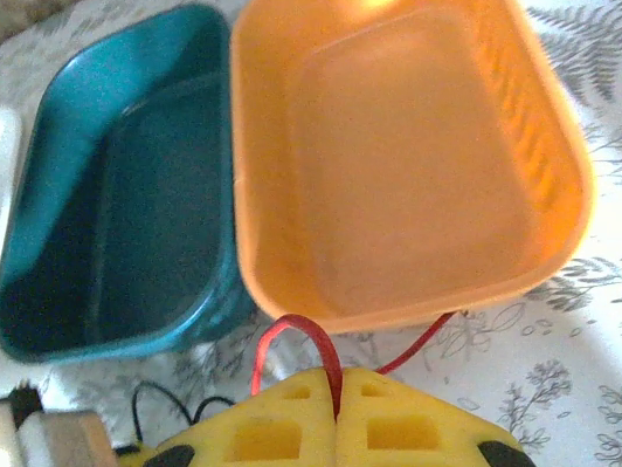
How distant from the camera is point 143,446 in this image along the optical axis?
276 mm

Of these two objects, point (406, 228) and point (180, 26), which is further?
point (180, 26)

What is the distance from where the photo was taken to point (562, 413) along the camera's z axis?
0.207 metres

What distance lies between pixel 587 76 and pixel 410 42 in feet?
0.382

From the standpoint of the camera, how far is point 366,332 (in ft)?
0.840

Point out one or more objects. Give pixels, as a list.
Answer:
- red cable [295,322]

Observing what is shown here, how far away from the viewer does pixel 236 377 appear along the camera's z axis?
0.276 meters

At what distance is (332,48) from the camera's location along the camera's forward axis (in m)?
0.339

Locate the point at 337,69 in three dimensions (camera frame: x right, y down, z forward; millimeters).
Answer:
(19, -120, 331)

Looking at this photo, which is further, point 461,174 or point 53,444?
point 461,174

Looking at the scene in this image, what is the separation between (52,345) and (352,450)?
281mm

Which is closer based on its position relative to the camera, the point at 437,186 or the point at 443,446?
the point at 443,446

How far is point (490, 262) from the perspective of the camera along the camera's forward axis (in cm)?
24.1

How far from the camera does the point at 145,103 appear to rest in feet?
1.289

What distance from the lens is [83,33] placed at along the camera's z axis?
49.3cm

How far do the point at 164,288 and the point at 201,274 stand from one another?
0.030 m

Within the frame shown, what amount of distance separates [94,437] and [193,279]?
15.2 centimetres

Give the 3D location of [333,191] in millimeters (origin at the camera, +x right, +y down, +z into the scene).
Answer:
(15, -27, 294)
